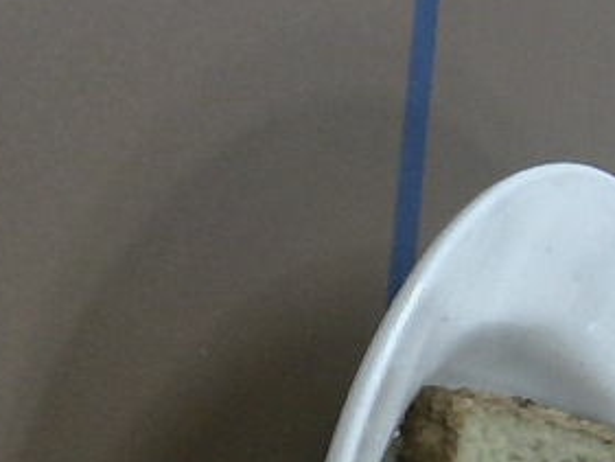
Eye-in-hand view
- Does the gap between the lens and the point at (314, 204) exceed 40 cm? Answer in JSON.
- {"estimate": false}
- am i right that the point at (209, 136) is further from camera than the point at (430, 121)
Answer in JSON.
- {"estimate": false}
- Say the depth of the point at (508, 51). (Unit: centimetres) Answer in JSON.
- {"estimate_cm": 28}
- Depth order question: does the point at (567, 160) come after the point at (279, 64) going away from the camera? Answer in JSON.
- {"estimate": true}
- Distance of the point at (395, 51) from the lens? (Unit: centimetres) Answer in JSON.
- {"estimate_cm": 23}
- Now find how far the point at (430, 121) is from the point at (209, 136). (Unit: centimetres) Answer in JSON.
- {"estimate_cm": 8}
